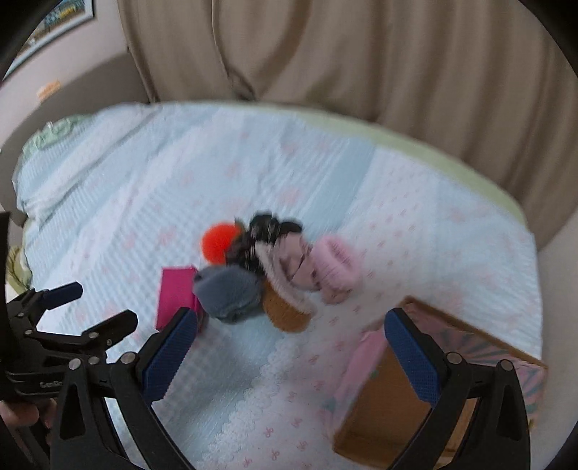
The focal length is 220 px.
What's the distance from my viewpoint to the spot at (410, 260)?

13.1 inches

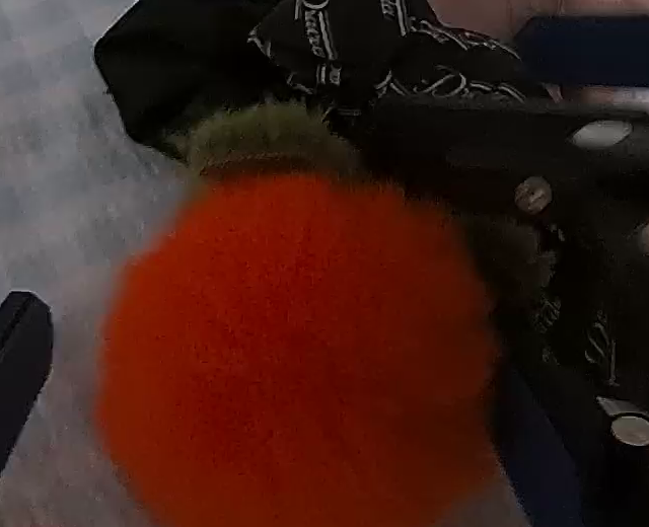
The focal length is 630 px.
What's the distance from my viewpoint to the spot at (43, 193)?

5.1 inches

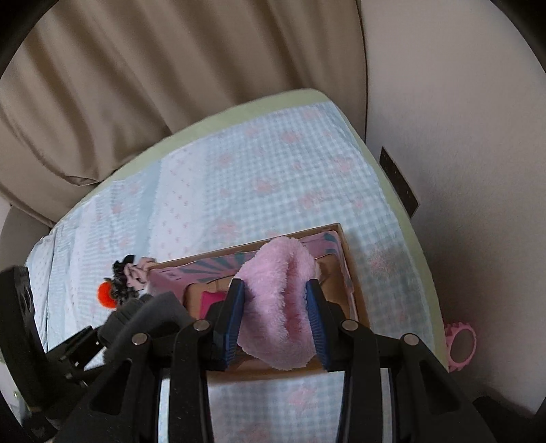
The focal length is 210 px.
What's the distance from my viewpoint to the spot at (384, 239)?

12.3 inches

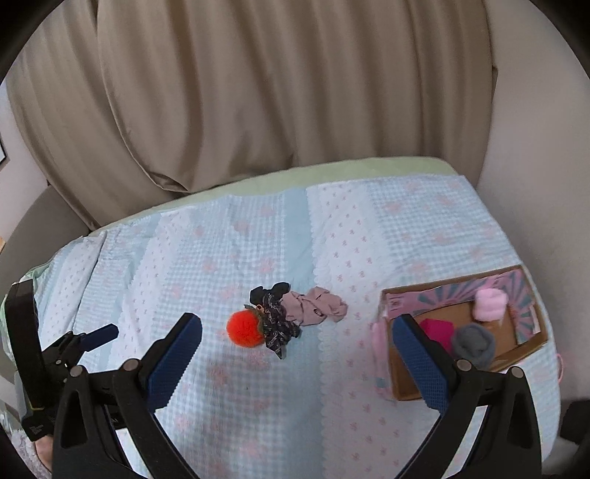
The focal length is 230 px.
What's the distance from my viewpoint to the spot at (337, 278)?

18.7 inches

